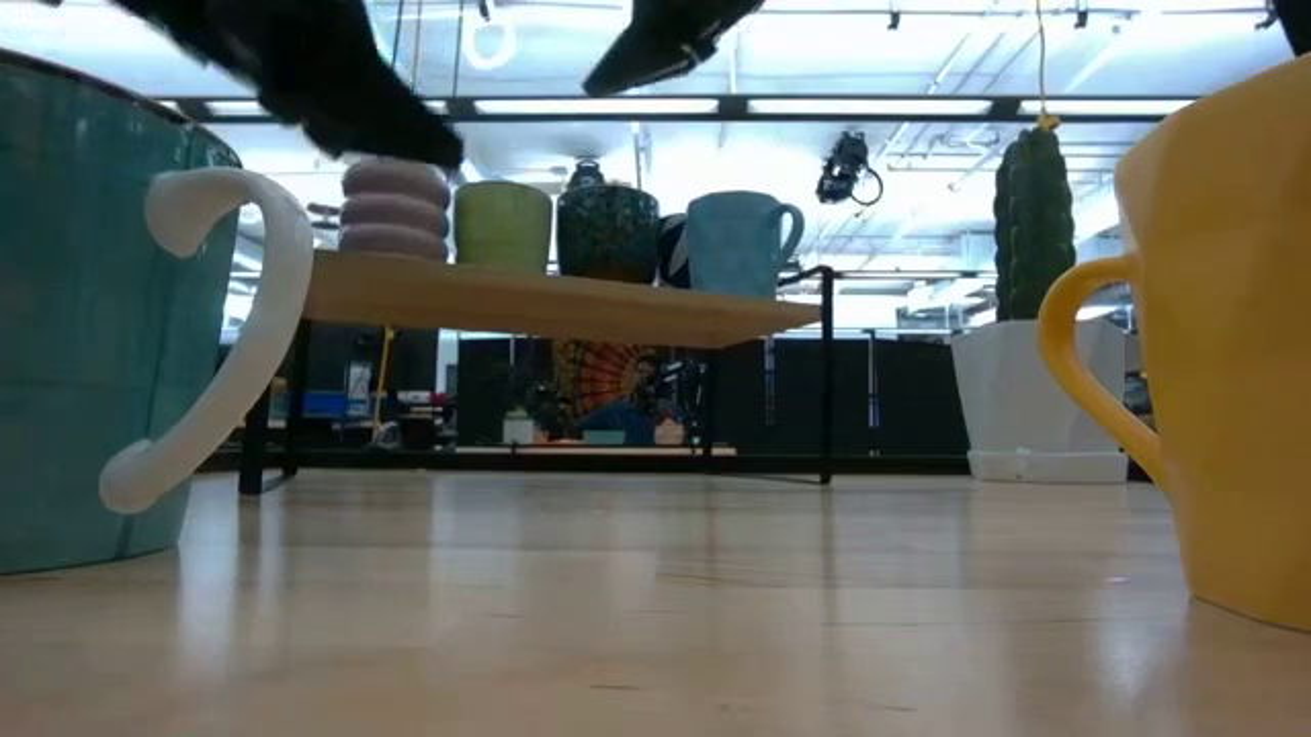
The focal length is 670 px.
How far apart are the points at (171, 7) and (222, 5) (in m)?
0.085
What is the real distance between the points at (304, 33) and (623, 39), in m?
0.230
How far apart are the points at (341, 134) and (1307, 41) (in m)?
0.583
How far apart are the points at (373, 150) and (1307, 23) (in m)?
0.566
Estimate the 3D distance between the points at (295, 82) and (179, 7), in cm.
7.4
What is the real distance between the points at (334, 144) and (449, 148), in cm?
7.9
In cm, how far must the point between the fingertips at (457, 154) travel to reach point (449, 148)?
2.0
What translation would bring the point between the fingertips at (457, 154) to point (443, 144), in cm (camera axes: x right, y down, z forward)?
-0.1, 0.1, -2.1
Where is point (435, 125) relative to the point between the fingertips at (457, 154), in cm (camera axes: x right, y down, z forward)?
-0.4, -0.7, -2.5
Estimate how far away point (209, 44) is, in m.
0.326
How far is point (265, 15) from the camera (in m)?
0.263
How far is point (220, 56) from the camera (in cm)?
33.0
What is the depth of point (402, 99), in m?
0.339
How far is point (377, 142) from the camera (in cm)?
38.0
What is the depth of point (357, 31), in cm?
32.3
